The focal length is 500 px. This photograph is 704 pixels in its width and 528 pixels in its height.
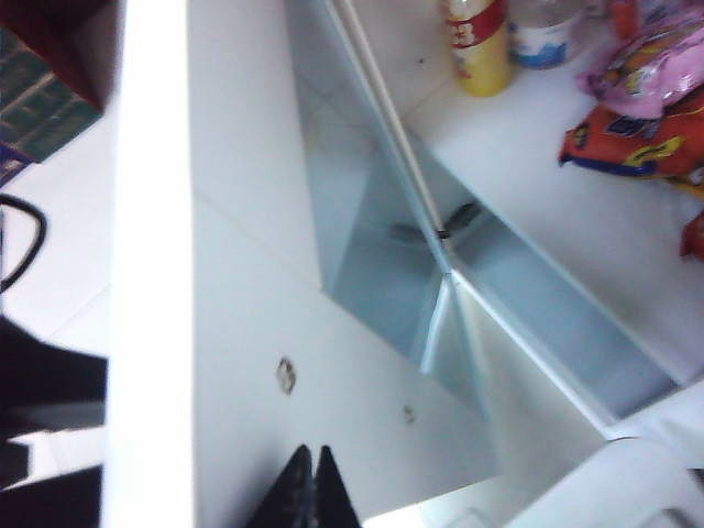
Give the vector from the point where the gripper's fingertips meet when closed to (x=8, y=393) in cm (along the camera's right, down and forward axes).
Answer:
(-8.5, -0.2, 3.9)

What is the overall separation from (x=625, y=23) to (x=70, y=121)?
4.284 feet

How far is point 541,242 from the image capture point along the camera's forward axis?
0.48 meters

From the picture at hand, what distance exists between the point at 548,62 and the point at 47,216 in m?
1.26

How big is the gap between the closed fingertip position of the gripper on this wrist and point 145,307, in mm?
43

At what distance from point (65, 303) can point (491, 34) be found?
112.4cm

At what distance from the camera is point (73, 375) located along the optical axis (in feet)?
0.49

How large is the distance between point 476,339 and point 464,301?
0.242 ft

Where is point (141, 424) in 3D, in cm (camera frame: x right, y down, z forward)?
(-3.7, 2.7, 8.5)

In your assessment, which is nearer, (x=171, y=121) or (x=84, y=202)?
(x=171, y=121)

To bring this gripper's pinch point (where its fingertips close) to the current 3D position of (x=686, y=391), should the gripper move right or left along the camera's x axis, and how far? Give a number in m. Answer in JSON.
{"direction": "right", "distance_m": 0.267}

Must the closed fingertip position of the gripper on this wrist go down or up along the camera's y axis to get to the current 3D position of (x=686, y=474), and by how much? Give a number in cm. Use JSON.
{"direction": "down", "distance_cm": 16.2}

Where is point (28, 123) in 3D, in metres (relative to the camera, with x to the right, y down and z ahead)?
(-0.822, -0.345, 1.249)

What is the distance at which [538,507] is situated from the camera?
1.609ft

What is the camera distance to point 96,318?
3.741 ft

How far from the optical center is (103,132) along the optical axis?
1.34 meters

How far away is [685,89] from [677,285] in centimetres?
15.9

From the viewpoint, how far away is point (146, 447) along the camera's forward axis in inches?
3.29

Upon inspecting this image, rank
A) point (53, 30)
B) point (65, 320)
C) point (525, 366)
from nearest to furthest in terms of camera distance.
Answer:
point (525, 366)
point (65, 320)
point (53, 30)

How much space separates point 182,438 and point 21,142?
4.896ft

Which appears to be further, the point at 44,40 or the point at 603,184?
the point at 44,40

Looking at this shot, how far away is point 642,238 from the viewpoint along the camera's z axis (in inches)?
17.60

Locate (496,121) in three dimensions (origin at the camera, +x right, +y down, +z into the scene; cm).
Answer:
(14.9, -15.1, 54.0)

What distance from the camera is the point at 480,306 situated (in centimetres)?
92.9

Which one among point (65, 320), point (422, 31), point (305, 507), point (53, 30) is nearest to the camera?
point (305, 507)

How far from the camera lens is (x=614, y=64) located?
446mm

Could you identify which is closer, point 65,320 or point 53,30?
point 65,320
